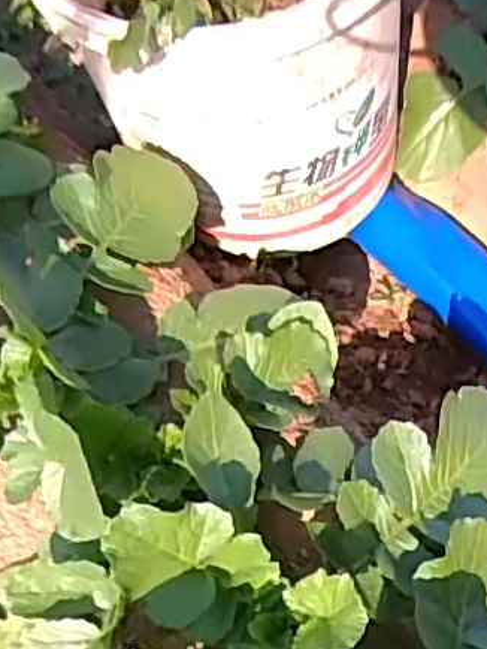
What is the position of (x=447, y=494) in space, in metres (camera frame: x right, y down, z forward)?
(0.117, 0.097, 0.471)

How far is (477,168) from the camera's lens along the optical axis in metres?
0.735

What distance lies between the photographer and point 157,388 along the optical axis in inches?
21.69

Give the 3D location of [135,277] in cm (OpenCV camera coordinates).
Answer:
(-6.9, -2.9, 57.5)

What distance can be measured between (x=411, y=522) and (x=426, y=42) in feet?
1.504

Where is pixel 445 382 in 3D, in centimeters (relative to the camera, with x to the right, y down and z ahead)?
(17.0, 4.8, 69.9)

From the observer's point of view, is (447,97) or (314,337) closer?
(314,337)

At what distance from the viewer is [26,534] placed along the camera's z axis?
529mm

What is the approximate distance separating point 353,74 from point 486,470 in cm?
28.6

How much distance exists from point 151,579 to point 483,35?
536 mm

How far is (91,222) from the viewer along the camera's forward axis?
57.9 cm

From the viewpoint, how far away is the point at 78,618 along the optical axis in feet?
1.479

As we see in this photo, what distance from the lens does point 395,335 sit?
72.5 centimetres

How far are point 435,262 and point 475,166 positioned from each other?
9.4 cm

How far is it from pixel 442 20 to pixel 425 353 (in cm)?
28.6

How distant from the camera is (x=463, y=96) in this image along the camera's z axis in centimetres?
72.6

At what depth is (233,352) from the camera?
0.545 metres

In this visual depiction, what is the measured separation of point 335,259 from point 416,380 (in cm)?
13.9

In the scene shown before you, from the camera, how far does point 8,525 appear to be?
0.532m
